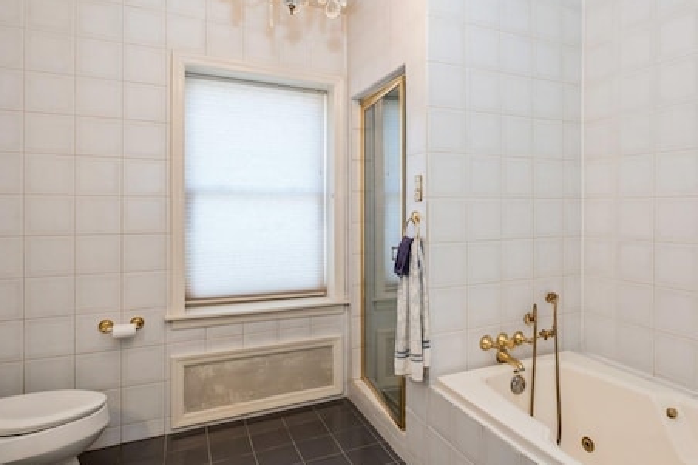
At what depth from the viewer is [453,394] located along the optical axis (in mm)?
1747

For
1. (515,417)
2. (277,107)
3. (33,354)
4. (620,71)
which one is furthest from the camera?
(277,107)

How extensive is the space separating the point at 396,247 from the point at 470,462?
3.58 feet

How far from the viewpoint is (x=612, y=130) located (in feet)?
6.44

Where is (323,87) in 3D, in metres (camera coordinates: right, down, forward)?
(-0.14, -0.91, 2.77)

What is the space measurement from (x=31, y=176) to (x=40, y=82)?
460mm

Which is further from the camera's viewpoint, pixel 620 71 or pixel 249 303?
pixel 249 303

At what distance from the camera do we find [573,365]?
1935mm

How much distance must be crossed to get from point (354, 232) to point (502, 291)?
1.09 metres

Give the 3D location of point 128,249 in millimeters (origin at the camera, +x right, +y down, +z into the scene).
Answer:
(-1130, 90, 2425)

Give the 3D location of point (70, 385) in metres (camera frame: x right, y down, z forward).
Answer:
(-1.38, 0.77, 2.36)

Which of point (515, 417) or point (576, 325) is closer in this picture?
point (515, 417)

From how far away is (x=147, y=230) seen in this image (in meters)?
2.45

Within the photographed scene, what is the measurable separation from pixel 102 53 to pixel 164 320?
1413 millimetres

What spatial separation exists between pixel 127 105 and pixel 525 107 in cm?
203

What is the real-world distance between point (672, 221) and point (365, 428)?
186cm

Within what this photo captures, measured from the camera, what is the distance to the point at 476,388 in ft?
5.70

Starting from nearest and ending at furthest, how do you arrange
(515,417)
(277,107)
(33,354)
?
(515,417) < (33,354) < (277,107)

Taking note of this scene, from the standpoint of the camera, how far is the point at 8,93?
2265mm

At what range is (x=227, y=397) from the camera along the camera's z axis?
8.52 ft

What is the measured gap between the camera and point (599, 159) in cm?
203

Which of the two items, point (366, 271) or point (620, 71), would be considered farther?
point (366, 271)

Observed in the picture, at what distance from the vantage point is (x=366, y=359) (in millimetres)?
2712
